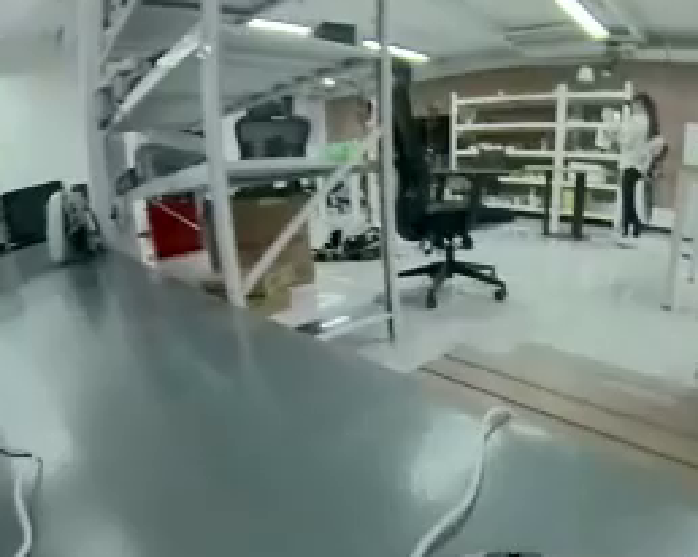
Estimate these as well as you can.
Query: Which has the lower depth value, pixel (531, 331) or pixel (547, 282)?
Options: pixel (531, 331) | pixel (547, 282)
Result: pixel (531, 331)
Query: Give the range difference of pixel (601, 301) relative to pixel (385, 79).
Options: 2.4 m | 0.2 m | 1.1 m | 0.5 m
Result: 0.5 m
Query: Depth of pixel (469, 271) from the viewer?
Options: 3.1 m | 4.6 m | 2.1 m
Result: 2.1 m
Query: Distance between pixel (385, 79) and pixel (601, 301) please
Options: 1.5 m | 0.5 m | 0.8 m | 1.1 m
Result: 1.5 m
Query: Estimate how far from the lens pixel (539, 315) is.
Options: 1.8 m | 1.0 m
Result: 1.8 m
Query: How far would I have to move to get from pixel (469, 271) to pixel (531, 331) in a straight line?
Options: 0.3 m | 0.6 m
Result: 0.6 m
